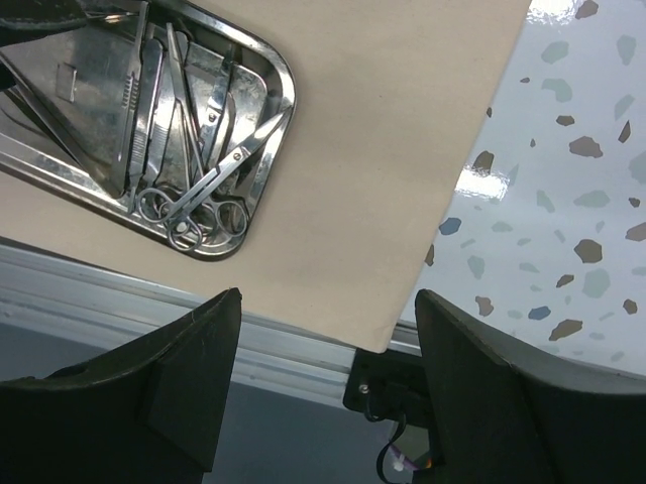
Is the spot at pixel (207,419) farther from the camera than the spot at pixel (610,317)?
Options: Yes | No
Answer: No
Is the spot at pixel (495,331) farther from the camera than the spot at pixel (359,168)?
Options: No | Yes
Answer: No
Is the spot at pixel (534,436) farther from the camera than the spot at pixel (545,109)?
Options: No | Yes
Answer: No
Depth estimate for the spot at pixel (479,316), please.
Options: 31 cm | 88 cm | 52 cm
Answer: 31 cm
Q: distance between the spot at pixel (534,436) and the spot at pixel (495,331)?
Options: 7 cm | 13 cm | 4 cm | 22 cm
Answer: 4 cm
